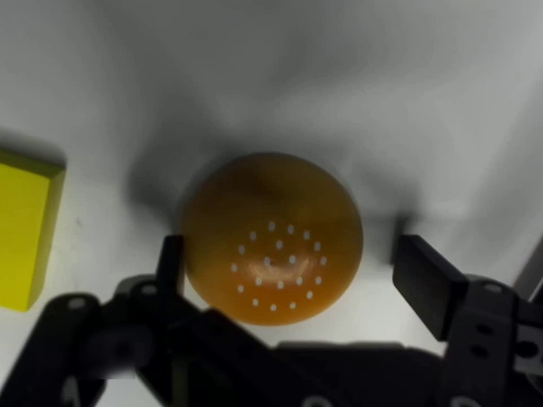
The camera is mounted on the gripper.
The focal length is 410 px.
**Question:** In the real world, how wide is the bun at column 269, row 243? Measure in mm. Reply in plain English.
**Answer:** The bun at column 269, row 243 measures 64 millimetres across.

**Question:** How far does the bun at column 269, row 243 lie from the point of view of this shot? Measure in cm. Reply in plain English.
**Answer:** The bun at column 269, row 243 sits 14.0 centimetres from the camera.

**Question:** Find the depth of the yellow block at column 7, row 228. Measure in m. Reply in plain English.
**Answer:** In camera coordinates, the yellow block at column 7, row 228 has a depth of 0.148 metres.

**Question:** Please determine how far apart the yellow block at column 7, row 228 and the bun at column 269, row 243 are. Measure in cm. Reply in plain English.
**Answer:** In the real scene, the yellow block at column 7, row 228 and the bun at column 269, row 243 are separated by 9.3 centimetres, point to point.

